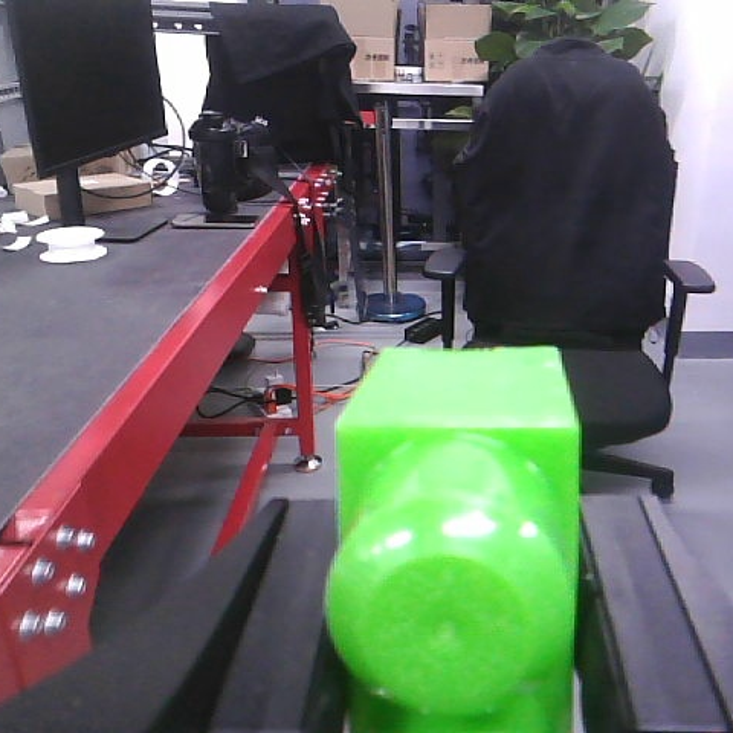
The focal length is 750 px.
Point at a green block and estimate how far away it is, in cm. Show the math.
Pixel: (454, 458)
Opposite edges: (338, 540), (579, 540)
Apparent size = 579 - 338 = 241 px
Actual size ≈ 2.9 cm
Depth = focal length × actual size / apparent size = 750 × 2.9 / 241 = 9.0 cm
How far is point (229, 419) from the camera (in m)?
1.999
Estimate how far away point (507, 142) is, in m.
1.849
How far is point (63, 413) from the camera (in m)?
0.783
